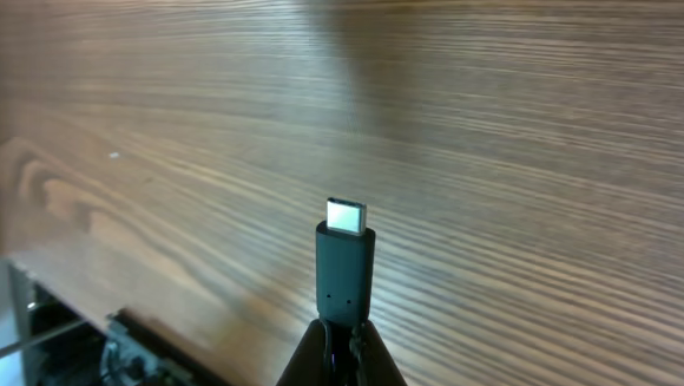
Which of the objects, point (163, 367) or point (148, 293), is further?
point (148, 293)

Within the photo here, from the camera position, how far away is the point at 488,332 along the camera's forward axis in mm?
233

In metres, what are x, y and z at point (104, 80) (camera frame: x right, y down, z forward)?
(-0.260, -0.123, 0.417)

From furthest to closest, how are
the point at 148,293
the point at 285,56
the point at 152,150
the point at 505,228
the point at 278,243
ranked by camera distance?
1. the point at 148,293
2. the point at 152,150
3. the point at 278,243
4. the point at 285,56
5. the point at 505,228

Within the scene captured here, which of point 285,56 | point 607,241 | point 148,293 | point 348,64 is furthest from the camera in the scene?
point 148,293

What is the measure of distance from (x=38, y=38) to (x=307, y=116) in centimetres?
43.6

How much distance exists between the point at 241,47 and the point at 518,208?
0.235 metres

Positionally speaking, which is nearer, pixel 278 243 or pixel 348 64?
pixel 348 64

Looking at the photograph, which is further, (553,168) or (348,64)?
(348,64)

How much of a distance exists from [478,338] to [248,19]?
28.0 cm

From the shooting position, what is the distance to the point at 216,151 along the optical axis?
33.9 centimetres

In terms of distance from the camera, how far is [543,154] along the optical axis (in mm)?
202

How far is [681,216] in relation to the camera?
0.175 m

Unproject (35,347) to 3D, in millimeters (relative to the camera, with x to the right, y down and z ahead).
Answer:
(-1427, 720, 1759)

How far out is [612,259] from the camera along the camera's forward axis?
7.57 inches

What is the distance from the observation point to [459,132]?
0.733 ft

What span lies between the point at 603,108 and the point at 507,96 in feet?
0.147

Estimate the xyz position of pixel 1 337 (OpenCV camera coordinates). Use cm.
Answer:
(-146.0, 61.7, 162.2)

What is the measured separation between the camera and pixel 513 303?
0.222 meters

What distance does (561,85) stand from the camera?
0.631 feet

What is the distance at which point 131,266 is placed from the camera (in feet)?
1.487

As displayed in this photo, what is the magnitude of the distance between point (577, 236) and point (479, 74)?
0.101 m

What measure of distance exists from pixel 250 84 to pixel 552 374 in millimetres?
286
